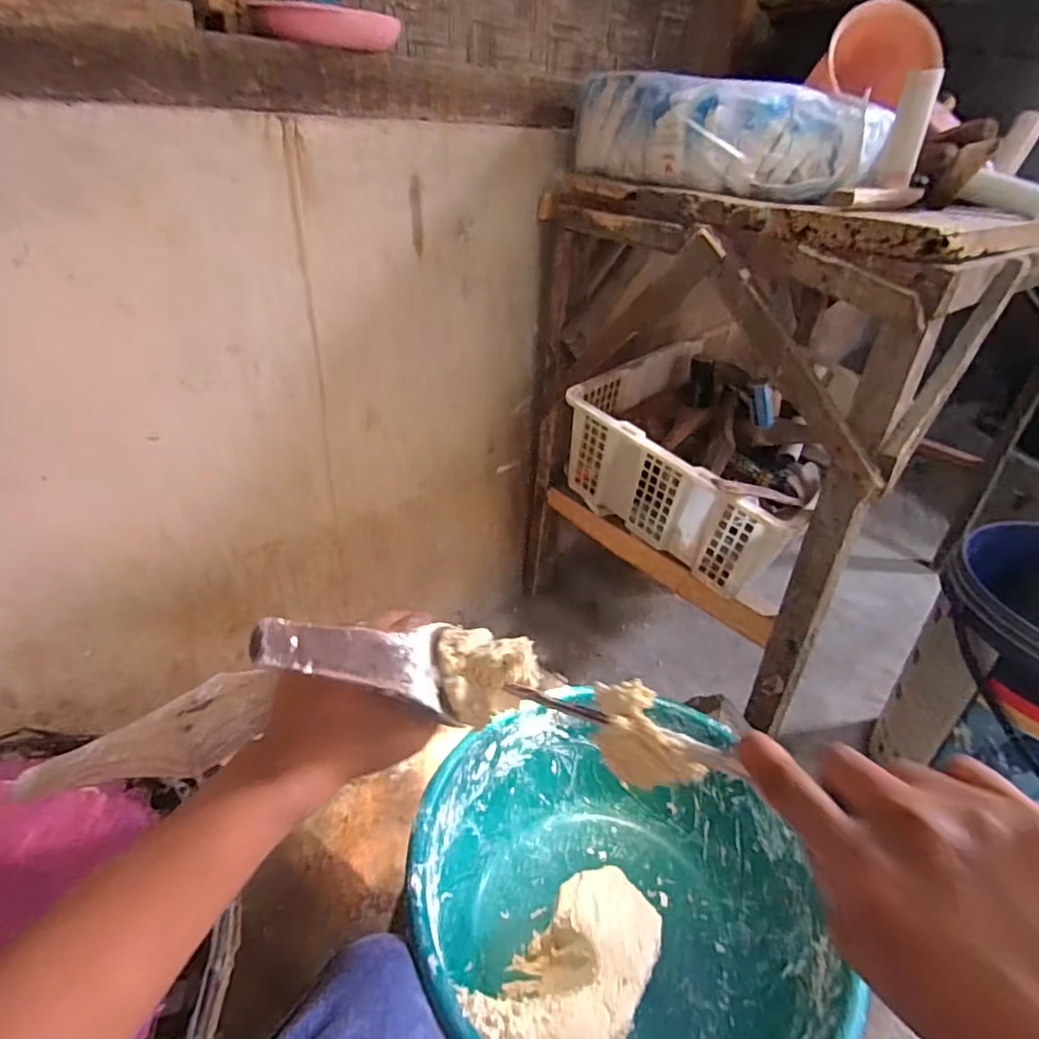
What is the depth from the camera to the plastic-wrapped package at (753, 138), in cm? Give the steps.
Edges: (576, 116), (879, 154)
Real size across the view ≈ 38.0 cm
Size in the image = sqrt((879 - 576)^2 + (154 - 116)^2) = 305 px
Focal length ≈ 600 px
Distance = focal length * real size / size in the image = 600 * 38.0 / 305 = 74.8 cm
